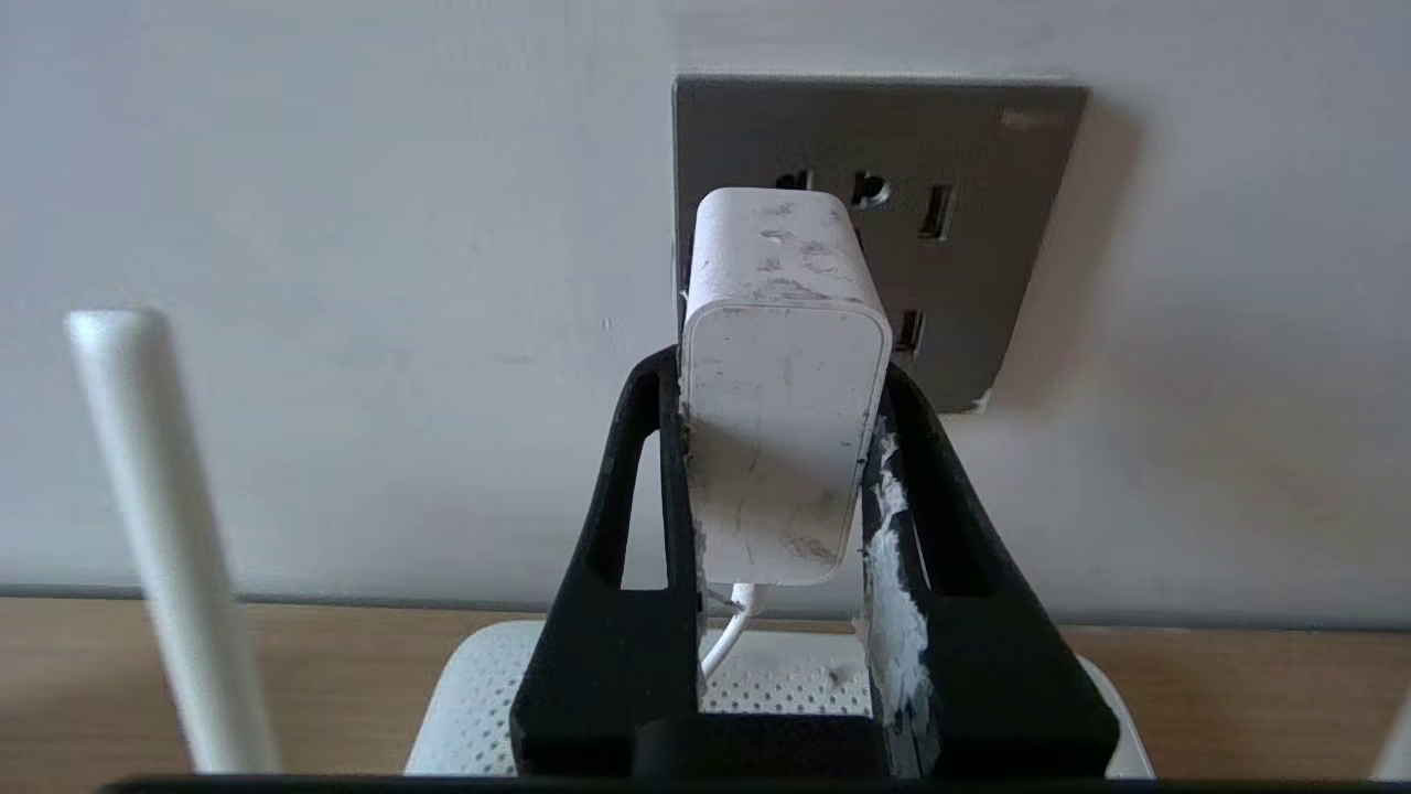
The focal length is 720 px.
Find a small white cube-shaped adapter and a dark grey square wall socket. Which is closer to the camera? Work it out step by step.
Small white cube-shaped adapter: pixel (782, 386), depth ≈ 11.0 cm
Dark grey square wall socket: pixel (947, 197), depth ≈ 17.7 cm
Compare the depths: 11.0 < 17.7
Answer: small white cube-shaped adapter
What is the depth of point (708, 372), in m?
0.109
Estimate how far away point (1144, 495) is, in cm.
25.6
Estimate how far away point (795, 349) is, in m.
0.106
